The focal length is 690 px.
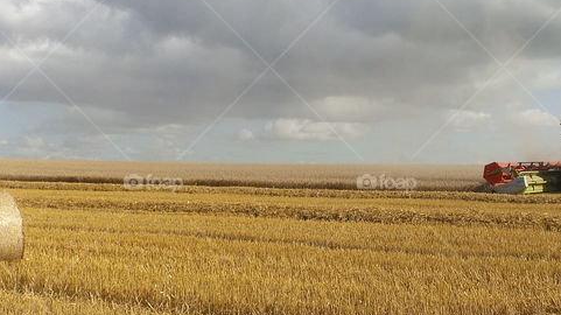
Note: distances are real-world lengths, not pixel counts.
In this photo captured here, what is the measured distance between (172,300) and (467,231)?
7919 mm

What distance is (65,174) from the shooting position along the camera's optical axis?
4887 cm

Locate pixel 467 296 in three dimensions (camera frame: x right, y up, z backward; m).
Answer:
(2.06, -1.54, -7.47)

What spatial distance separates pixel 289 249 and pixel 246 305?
418cm

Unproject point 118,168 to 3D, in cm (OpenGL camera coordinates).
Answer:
(-1544, -107, -6928)

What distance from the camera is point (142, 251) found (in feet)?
37.7

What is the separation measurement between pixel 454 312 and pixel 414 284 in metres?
1.29

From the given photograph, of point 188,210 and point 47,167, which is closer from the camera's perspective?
point 188,210

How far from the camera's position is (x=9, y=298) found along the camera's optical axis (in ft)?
26.0

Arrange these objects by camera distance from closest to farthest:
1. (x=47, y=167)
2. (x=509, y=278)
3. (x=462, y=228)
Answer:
1. (x=509, y=278)
2. (x=462, y=228)
3. (x=47, y=167)

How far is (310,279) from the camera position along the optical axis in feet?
28.5

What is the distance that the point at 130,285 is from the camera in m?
8.57

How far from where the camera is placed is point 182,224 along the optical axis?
53.3 ft

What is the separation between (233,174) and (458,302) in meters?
40.6

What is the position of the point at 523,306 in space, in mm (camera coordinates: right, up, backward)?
(2596, -1597, -7171)

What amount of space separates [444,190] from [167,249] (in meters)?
18.5

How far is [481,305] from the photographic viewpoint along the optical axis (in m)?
7.11

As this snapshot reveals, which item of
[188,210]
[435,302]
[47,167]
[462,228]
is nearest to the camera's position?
[435,302]

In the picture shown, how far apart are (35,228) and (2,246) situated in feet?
16.9

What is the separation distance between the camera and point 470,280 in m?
8.55

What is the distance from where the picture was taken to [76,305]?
24.4 ft

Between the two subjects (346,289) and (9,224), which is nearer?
(346,289)

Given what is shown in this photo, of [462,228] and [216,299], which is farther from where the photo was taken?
[462,228]
